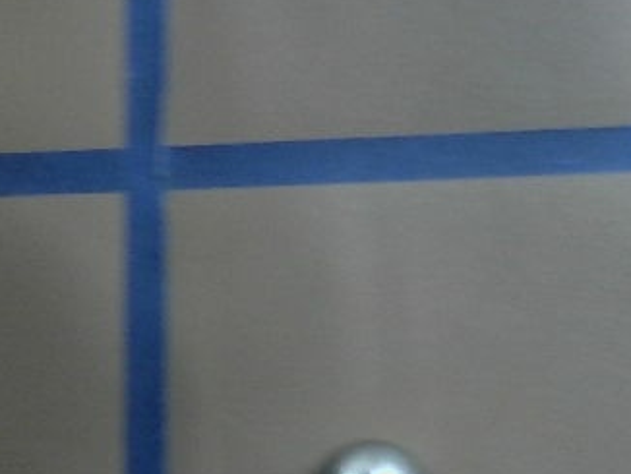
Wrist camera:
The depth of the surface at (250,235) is 20.0 centimetres.
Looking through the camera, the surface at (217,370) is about 19.8 centimetres away.
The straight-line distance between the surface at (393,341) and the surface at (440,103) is 5.2 centimetres.
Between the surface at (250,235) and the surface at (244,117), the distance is 2.6 centimetres.
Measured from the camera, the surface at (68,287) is 20.7 centimetres away.
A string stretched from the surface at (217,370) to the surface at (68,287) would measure 3.9 centimetres.
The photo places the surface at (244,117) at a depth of 20.3 centimetres.
